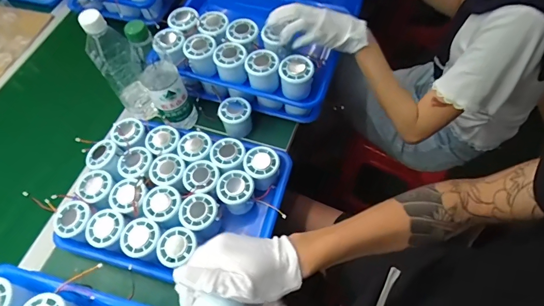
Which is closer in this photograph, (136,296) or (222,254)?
(222,254)

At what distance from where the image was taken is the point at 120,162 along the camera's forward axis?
59.6 centimetres

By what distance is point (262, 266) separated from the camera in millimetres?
336

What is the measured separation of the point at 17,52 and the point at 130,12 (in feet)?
0.921

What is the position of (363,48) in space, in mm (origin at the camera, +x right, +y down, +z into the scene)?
(154, -175, 609)

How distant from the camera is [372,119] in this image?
2.964 feet

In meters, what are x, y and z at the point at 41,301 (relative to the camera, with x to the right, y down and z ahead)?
(-0.274, 0.176, 0.432)

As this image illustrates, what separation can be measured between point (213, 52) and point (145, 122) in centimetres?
18.4

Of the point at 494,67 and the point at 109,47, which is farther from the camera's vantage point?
the point at 109,47

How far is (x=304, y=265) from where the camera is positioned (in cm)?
36.5

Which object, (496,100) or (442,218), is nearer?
(442,218)

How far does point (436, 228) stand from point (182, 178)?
1.222 ft

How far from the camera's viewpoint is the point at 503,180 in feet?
1.212

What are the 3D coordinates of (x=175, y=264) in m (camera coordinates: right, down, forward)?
(-0.135, 0.156, 0.511)

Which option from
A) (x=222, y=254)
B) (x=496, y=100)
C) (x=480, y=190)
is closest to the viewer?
(x=222, y=254)

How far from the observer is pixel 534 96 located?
684 millimetres

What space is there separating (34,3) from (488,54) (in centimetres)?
98.8

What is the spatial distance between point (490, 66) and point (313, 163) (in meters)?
0.798

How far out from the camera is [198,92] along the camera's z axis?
2.293ft

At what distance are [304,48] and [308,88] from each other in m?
0.065

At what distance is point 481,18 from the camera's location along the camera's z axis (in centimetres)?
57.3

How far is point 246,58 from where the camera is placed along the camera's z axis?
61.3 centimetres

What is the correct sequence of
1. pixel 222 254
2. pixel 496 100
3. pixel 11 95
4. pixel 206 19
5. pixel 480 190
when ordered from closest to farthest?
1. pixel 222 254
2. pixel 480 190
3. pixel 496 100
4. pixel 206 19
5. pixel 11 95
